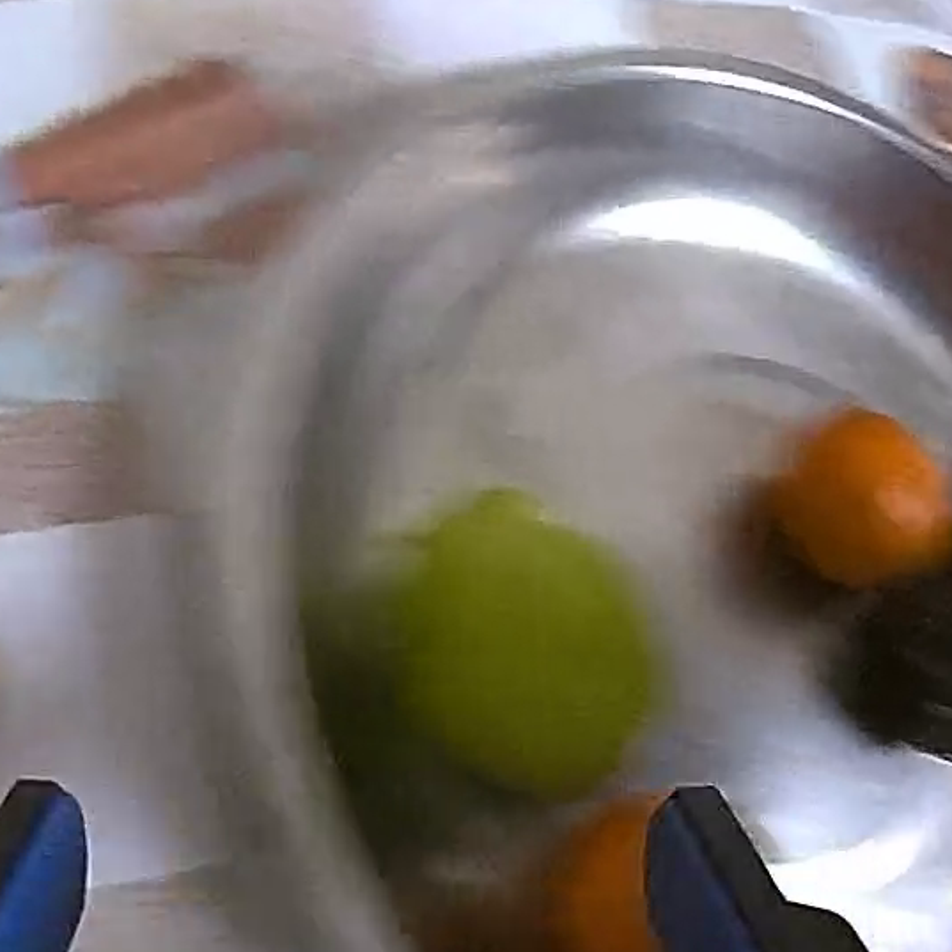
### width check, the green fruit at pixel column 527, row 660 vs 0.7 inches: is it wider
Yes

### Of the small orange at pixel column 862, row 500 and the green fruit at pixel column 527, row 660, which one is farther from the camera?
It would be the small orange.

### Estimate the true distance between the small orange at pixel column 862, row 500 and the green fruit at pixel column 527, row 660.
Looks like 80 millimeters.

